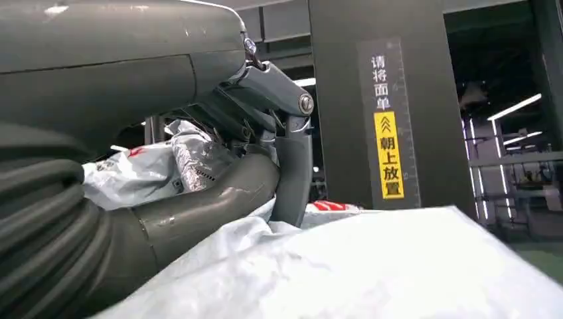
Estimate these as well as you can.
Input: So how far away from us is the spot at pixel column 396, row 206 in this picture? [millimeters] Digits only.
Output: 271
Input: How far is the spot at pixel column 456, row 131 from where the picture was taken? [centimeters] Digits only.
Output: 26.5
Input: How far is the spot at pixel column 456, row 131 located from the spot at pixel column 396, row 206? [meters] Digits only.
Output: 0.090
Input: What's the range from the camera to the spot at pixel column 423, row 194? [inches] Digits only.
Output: 10.5
